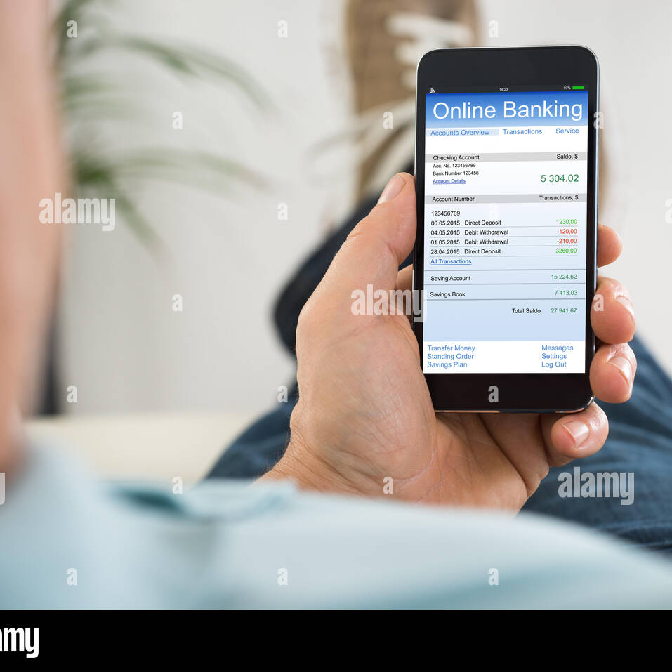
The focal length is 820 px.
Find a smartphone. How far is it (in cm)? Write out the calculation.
Position in the image: (506, 227)
Edge pixels: (506, 411), (508, 49)
Size in pixels = sqrt((508 - 506)^2 + (411 - 49)^2) = 362 px
Real size ≈ 13.5 cm
Distance from the camera = focal length * real size / size in pixels = 820 * 13.5 / 362 = 30.6 cm
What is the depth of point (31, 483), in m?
0.130
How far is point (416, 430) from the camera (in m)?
0.307
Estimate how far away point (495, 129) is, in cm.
30.6
